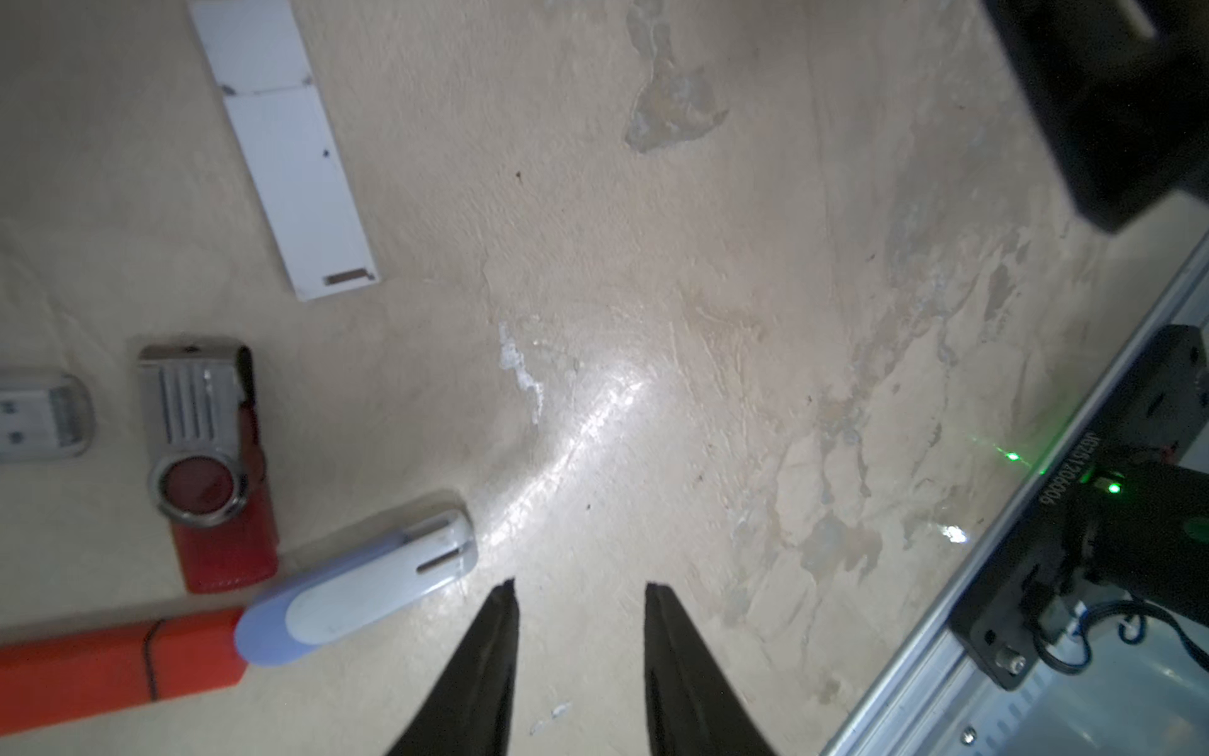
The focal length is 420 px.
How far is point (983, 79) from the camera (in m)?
0.160
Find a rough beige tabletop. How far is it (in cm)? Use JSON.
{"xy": [577, 426], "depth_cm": 12.9}
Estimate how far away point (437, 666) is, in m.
0.127
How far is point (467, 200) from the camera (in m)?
0.107
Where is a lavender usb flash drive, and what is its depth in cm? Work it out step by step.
Position in the image: (356, 581)
Edge pixels: (339, 556), (371, 623)
Size in pixels = √((371 - 339)² + (623 - 556)²) = 74 px
Real size ≈ 1.9 cm
Distance from the camera = focal length × real size / size in pixels = 420 × 1.9 / 74 = 10.8 cm
